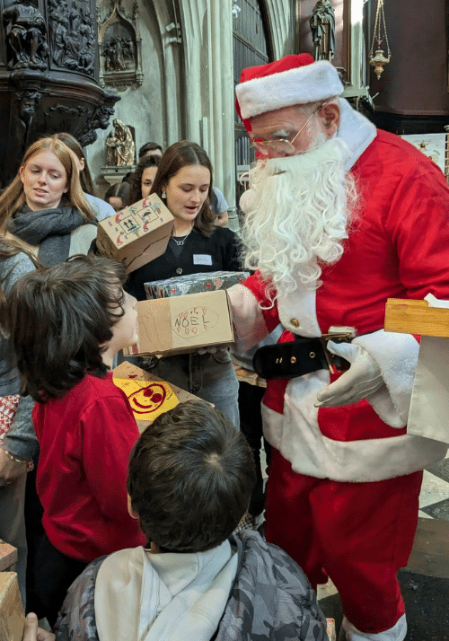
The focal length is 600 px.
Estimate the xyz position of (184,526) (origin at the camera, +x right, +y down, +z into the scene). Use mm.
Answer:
(-67, 347, 1013)

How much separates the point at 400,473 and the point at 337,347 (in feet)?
1.24

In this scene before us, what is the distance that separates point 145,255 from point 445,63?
481 inches

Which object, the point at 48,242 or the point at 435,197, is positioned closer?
the point at 435,197

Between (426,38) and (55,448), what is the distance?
13.2m

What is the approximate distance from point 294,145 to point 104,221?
79cm

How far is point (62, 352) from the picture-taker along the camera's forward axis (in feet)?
4.42

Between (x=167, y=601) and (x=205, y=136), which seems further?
(x=205, y=136)

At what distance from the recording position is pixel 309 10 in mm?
11039

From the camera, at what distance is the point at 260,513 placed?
2725mm

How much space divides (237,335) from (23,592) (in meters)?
1.02

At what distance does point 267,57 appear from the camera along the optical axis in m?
10.1

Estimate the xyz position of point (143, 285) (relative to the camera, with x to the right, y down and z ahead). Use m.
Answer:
(-0.33, -0.14, 2.42)

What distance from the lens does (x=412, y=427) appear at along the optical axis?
4.52ft

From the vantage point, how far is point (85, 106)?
3531 mm

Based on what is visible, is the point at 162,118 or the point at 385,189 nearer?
the point at 385,189

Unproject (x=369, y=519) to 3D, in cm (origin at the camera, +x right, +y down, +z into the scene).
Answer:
(39, 54, 163)

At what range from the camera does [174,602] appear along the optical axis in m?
0.98

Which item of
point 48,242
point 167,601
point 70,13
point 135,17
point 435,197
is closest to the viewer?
point 167,601

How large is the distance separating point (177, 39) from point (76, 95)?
325 centimetres

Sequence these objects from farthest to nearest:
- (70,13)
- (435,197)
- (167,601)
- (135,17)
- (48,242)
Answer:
(135,17) > (70,13) > (48,242) > (435,197) > (167,601)

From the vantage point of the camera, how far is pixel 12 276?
5.65 feet

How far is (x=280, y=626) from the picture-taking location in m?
1.03
